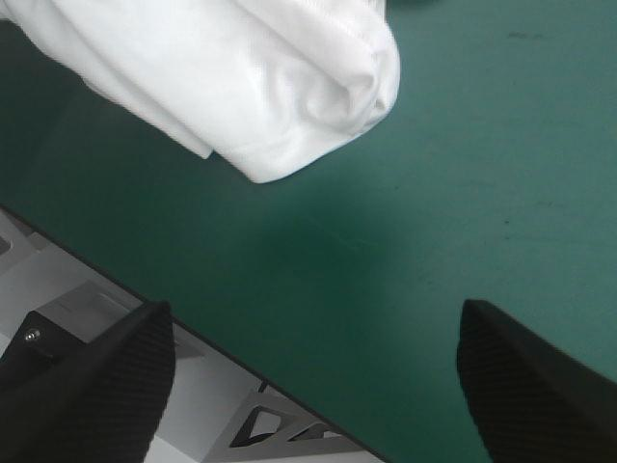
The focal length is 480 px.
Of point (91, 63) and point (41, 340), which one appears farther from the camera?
point (41, 340)

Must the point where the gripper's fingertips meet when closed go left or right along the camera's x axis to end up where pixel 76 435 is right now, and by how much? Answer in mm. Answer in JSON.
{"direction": "left", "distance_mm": 38}

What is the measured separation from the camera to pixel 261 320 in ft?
0.850

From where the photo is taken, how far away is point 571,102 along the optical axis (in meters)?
0.244

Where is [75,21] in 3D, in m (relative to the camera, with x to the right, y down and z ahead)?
(-0.096, -0.078, 0.200)

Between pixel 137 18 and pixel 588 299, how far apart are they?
0.856 feet

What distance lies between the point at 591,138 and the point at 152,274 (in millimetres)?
240

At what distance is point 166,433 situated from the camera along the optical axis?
429 mm

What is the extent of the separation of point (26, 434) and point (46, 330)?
0.987 feet

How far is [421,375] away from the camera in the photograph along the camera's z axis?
0.258 meters

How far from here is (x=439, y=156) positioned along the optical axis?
0.814 feet

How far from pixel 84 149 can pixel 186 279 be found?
88 mm

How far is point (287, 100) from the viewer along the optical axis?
0.239 meters

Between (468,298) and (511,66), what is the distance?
0.400 feet

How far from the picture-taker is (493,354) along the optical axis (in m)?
0.102

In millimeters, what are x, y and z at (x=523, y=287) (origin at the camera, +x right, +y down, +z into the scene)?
(113, 41, 252)

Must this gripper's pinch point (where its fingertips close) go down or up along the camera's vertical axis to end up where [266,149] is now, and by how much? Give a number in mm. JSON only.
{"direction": "up", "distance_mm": 61}

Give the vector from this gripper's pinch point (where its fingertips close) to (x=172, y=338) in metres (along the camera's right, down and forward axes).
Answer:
(-0.036, 0.001, 0.000)

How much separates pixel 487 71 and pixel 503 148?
40 mm

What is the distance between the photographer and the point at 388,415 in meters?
0.261

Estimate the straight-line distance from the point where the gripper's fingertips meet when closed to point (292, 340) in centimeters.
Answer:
14.3

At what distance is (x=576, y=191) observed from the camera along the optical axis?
24.7cm

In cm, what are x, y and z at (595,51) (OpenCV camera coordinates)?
(14.5, -7.9, 24.2)
